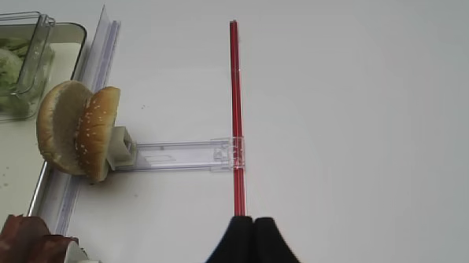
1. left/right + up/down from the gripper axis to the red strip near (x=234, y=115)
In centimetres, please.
2.0 left, then 6.1 down
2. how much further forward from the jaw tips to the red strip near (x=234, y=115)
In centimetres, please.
32.4
